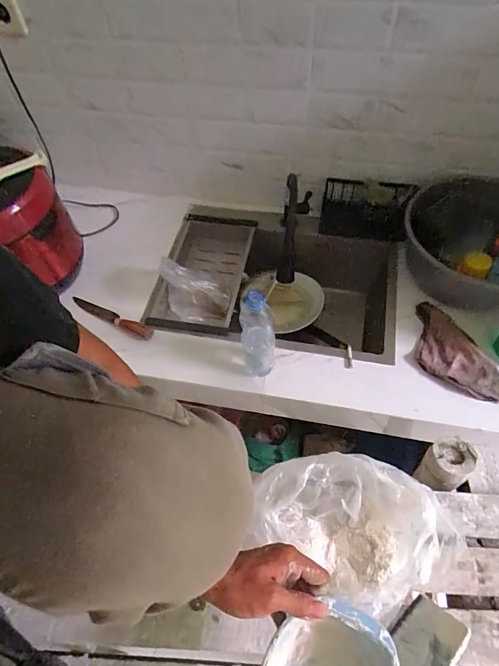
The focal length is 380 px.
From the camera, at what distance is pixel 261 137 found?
41.78 inches

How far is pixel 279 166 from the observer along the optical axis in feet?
3.548

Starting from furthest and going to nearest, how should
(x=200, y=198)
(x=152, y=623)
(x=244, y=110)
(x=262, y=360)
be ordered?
1. (x=200, y=198)
2. (x=244, y=110)
3. (x=262, y=360)
4. (x=152, y=623)

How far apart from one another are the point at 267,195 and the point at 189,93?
31.1 cm

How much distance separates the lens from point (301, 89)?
0.914m

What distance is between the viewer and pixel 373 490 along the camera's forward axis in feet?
1.661

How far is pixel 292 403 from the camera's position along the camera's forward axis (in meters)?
0.835

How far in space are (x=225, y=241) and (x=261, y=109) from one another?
329 millimetres

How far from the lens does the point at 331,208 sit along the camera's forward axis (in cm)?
107.9

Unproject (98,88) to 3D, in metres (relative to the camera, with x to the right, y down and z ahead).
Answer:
(-0.391, -0.626, 1.059)

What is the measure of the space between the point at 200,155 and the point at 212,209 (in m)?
0.161

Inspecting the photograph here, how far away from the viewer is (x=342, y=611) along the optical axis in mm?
356

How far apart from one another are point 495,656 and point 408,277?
72.6 cm

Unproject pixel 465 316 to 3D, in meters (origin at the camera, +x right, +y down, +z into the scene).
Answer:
(0.525, -0.036, 0.920)

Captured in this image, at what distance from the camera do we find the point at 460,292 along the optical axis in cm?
88.7

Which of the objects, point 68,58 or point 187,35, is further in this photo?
point 68,58

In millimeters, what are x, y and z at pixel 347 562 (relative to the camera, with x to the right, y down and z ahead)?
(138, 323, 502)

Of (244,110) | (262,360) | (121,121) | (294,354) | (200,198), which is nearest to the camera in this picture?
(262,360)

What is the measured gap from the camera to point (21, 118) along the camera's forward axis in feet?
3.352

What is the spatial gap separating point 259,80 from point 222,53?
0.320 ft

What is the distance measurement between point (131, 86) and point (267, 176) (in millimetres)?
400
